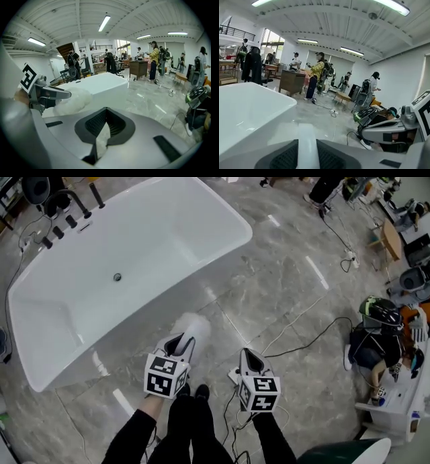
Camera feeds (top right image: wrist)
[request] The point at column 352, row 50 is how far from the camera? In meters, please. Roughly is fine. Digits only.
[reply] 3.7
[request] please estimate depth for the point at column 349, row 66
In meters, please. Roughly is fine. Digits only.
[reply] 5.3
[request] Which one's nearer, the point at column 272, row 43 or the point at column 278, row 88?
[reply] point at column 278, row 88
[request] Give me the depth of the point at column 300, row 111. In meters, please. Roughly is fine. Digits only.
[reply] 1.5
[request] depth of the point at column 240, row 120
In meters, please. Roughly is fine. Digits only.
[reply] 0.5
